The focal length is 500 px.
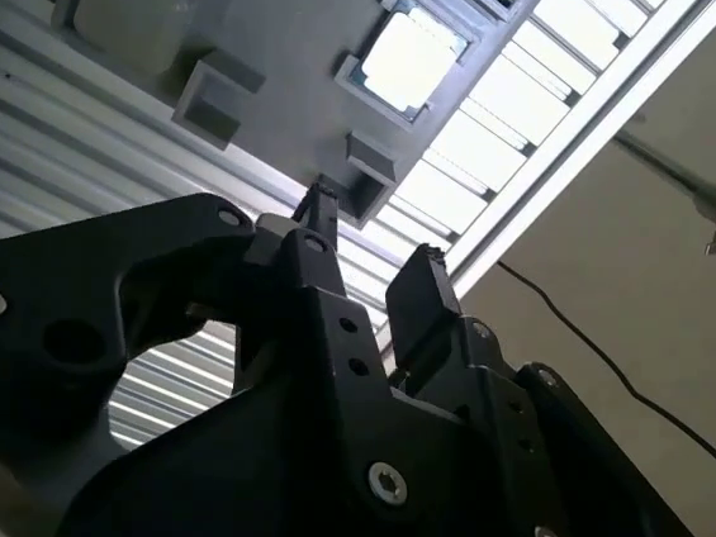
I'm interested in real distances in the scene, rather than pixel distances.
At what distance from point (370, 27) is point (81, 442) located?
0.894 ft

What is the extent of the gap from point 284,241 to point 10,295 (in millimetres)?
55

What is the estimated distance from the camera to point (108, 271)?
0.077 metres

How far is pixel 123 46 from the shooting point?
156 mm

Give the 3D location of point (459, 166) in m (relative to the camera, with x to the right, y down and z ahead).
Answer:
(0.068, -0.068, 0.335)

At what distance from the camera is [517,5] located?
25.3cm

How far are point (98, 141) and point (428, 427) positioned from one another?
317 millimetres

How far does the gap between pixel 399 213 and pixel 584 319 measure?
1.271 metres

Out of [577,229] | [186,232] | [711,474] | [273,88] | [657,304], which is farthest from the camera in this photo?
[711,474]

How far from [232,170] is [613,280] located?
130.4 centimetres

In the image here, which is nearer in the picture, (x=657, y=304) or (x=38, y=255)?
(x=38, y=255)

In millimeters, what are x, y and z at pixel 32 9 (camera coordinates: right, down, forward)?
(-184, -147, 276)

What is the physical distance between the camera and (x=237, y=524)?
5.8 centimetres

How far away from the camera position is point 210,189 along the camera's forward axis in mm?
339

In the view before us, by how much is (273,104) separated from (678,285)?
1432 millimetres

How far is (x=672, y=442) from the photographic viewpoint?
174.1cm

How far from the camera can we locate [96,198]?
1.116 ft

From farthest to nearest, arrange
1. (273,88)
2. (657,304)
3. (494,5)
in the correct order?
(657,304) > (273,88) > (494,5)

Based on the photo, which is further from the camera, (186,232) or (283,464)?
(186,232)

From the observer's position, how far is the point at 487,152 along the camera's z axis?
330 millimetres

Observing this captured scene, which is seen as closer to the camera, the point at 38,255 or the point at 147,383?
the point at 38,255

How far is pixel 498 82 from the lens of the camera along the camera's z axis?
305 mm

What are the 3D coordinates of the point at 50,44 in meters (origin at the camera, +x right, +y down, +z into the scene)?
(-0.181, -0.131, 0.286)
